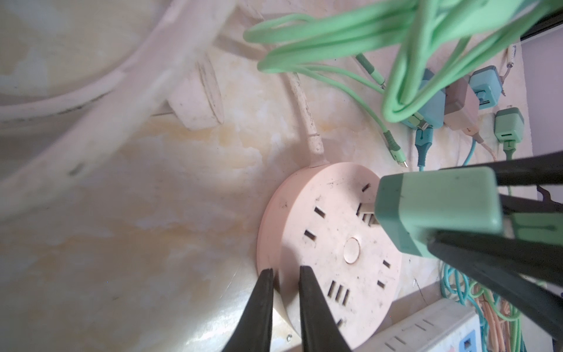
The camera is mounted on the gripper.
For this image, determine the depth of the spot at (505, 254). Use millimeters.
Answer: Maybe 69 mm.
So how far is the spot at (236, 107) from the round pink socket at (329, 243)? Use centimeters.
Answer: Straight line: 9.2 cm.
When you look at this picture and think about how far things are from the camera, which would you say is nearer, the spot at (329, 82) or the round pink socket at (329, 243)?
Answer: Going with the round pink socket at (329, 243).
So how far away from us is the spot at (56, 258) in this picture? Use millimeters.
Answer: Approximately 78 mm.
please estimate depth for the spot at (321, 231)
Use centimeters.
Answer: Looks like 10.8 cm.
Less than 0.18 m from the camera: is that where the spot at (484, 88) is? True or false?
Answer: False
